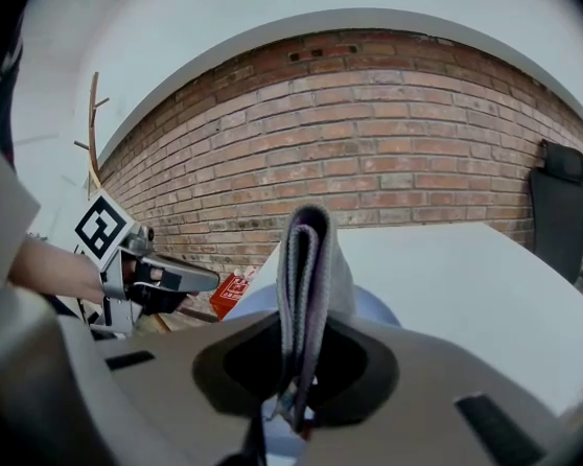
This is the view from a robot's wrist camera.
Work out how far point (290, 171) is from point (356, 118). Measure in cm.
Answer: 28.2
Which has more distance from the camera: the brick wall at (375, 142) or point (160, 161)?
Answer: point (160, 161)
Where in the image can you see the folded grey cloth?
Answer: (309, 269)
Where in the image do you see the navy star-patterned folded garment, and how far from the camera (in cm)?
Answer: not in frame
